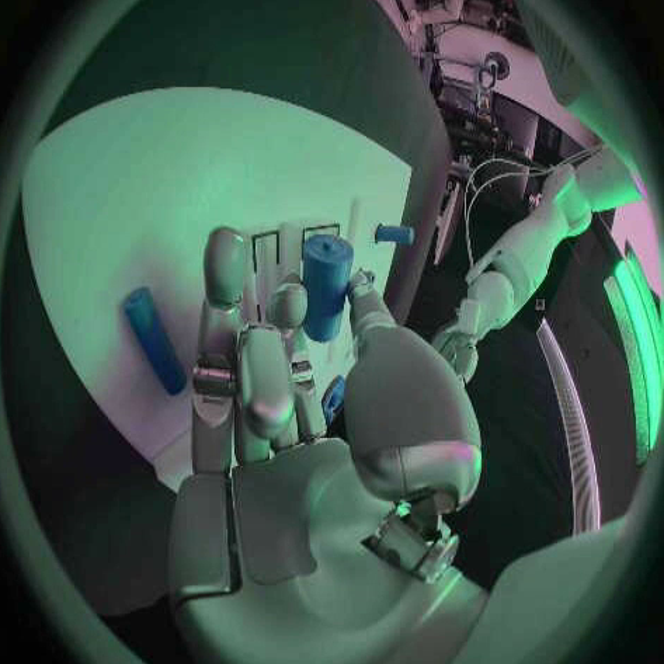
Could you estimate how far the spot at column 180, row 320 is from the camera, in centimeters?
8.7 cm
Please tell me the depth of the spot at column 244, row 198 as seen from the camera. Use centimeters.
9.1 cm
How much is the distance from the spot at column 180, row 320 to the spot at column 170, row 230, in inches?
1.6 in
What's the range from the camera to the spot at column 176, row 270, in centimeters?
7.6 cm
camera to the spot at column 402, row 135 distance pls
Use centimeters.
18.8 cm
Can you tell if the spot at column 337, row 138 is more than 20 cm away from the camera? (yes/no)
no
